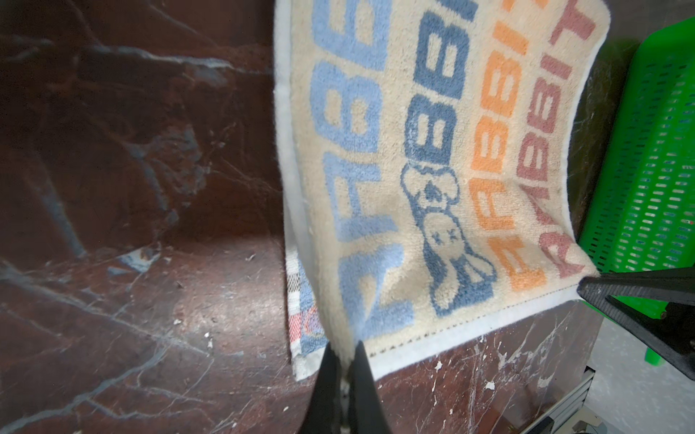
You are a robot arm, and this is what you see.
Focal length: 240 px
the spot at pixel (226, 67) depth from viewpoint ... 4.0 inches.
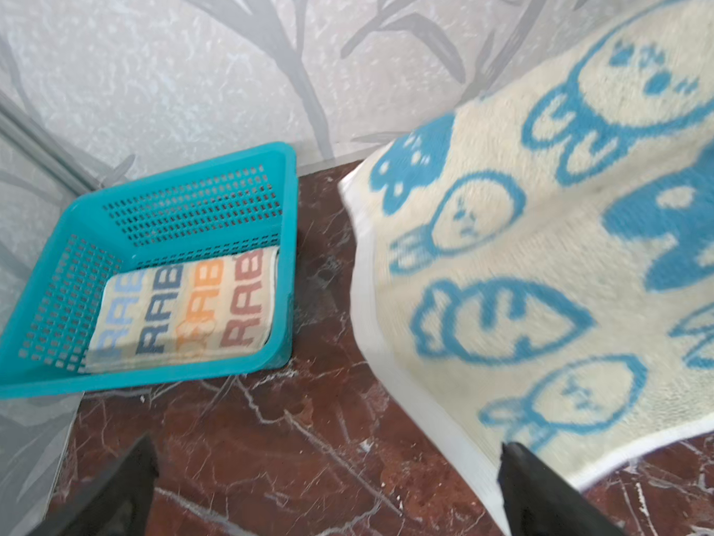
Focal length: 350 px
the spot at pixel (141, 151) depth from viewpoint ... 20.4 inches.
